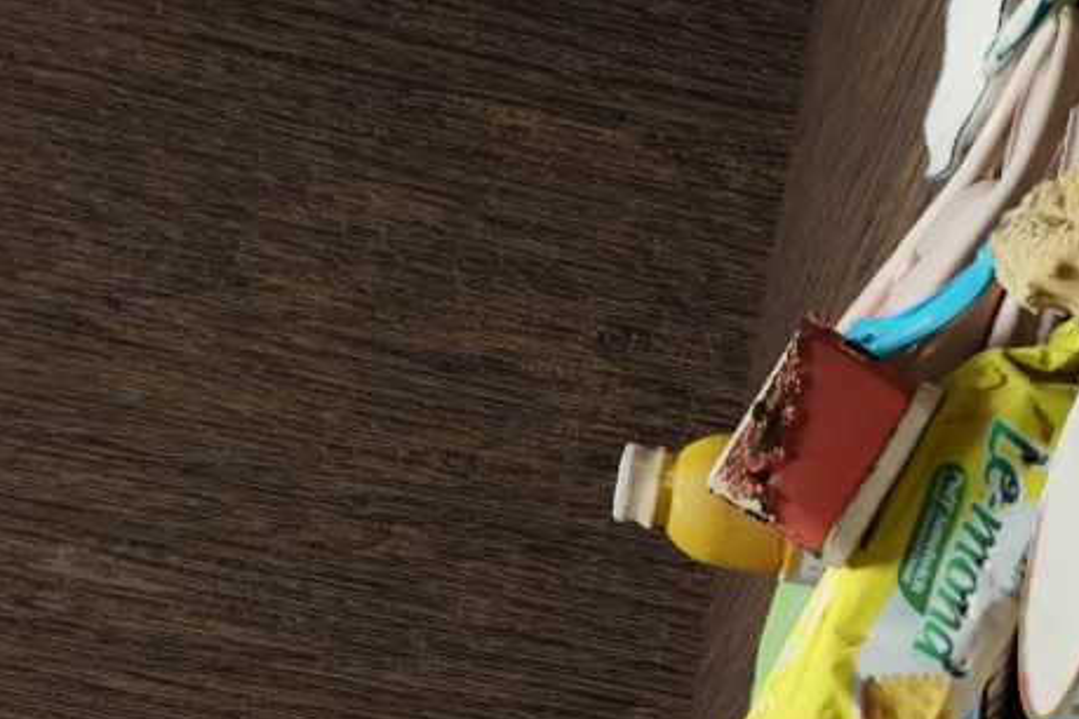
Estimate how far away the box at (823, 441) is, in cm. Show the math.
Edges: (878, 358), (772, 531)
True size ~ 8.6 cm
Size in pixels = sqrt((878 - 772)**2 + (531 - 358)**2) = 203 px
Focal length ~ 2160 px
Depth = focal length * true size / size in pixels = 2160 * 8.6 / 203 = 91.5 cm
